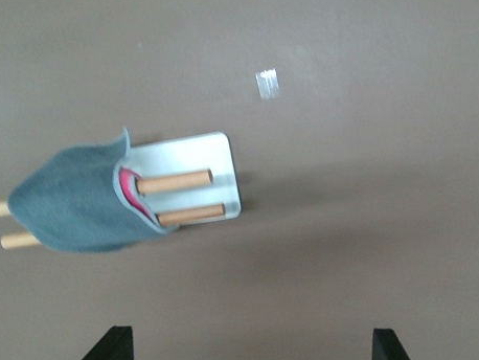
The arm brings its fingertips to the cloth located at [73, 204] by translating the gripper 0.183 metres left, 0.023 metres up and 0.214 metres forward.
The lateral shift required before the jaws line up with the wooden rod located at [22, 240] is 0.262 metres left.
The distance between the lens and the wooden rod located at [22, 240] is 0.424 metres.
